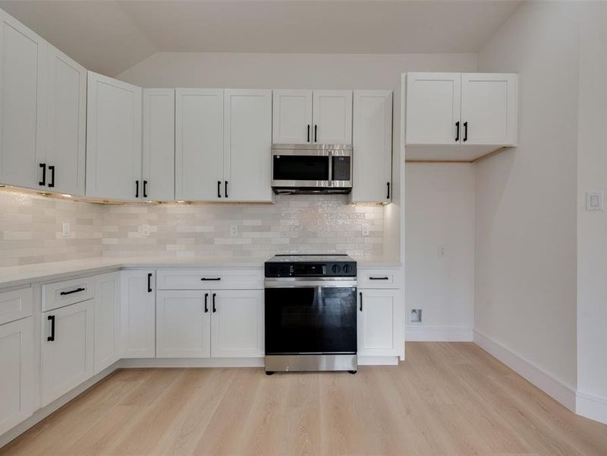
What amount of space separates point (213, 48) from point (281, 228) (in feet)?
6.71

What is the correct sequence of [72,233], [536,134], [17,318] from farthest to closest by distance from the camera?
[72,233] → [536,134] → [17,318]

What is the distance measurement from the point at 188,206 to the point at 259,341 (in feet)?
5.32

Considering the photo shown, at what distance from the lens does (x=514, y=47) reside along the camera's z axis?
101 inches

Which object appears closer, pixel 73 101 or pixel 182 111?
pixel 73 101

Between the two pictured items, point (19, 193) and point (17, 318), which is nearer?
point (17, 318)

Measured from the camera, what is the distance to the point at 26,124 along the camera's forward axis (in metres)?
2.06

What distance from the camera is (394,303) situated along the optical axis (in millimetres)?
2597

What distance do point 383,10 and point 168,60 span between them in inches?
90.3

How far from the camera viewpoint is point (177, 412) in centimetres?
205

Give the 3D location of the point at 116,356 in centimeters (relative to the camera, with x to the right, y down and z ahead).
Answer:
(-158, 109, 261)

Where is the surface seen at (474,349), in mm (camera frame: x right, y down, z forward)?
(1761, 1242, 2981)

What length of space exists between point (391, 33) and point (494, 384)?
10.7ft

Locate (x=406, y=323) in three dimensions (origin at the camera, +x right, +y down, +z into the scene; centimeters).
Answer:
(114, 105, 325)

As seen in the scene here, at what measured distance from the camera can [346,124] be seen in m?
2.90

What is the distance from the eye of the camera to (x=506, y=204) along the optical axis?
104 inches

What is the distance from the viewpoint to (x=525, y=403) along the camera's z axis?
2034mm

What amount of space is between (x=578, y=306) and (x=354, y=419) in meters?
1.65

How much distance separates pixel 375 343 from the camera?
2612mm

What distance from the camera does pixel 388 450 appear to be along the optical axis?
5.39 feet

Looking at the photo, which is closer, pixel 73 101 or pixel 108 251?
pixel 73 101

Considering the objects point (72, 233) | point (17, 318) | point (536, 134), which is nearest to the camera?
point (17, 318)

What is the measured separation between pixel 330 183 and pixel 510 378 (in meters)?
2.25
